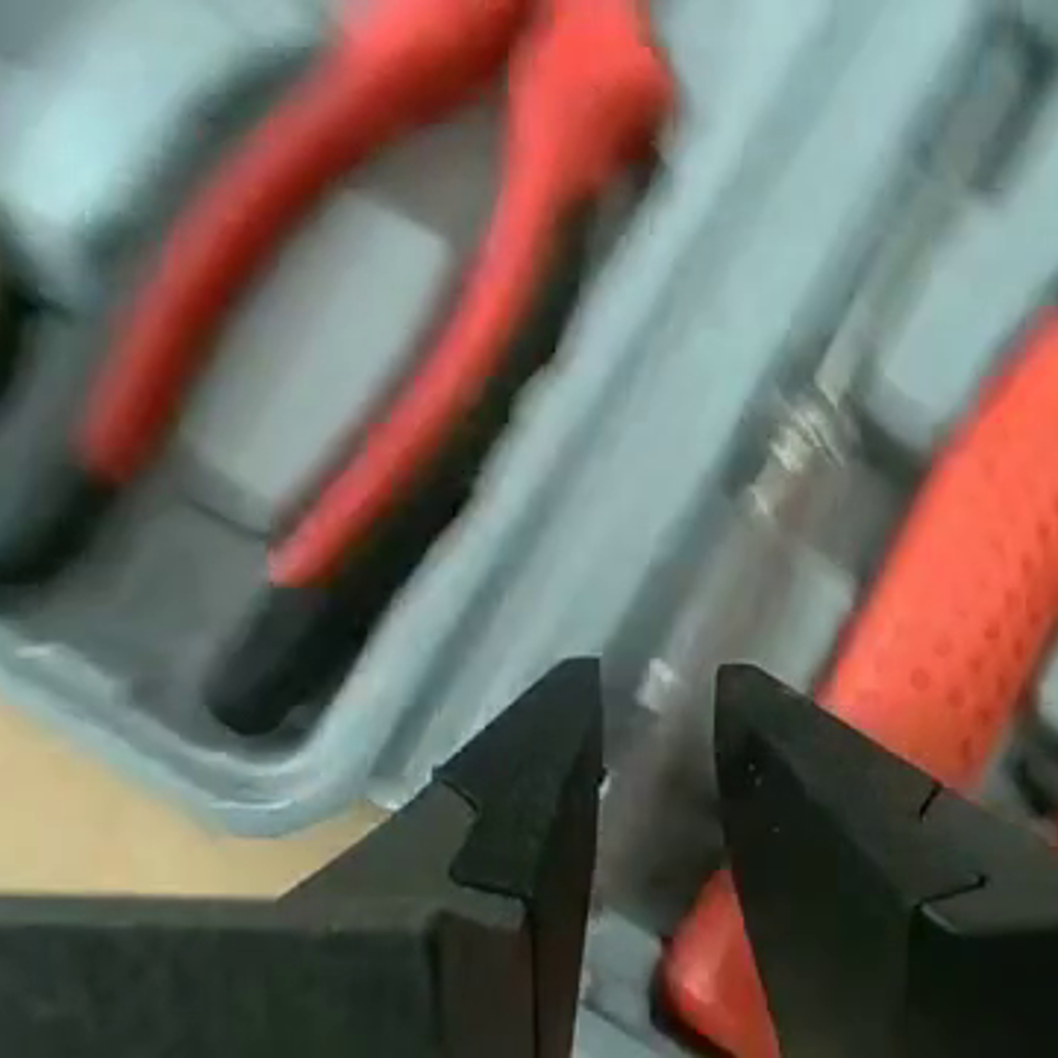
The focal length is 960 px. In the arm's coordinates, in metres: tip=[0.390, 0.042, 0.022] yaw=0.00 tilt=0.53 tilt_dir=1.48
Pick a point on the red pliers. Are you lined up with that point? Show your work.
Red pliers: pixel (421, 54)
Going straight down, the gripper lands at: (646, 705)
Offset right in the image ≈ -0.029 m
Offset up in the image ≈ 0.085 m
Image right, in the arm's axes = (cos(yaw), sin(yaw)) = (cos(0.00), sin(0.00)) = (1.000, 0.000)
Image up, in the arm's axes = (-sin(yaw), cos(yaw)) = (0.000, 1.000)
Move = offset right · image right + offset up · image up = -0.029 · (1.000, 0.000) + 0.085 · (0.000, 1.000) = (-0.029, 0.085) m
New position = tip + move = (0.390, 0.042) + (-0.029, 0.085) = (0.361, 0.127) m
Length of the move = √((-0.029)² + 0.085²) = 0.090 m
Lined up (within 0.02 m)? 0.090 ≥ 0.02, so no
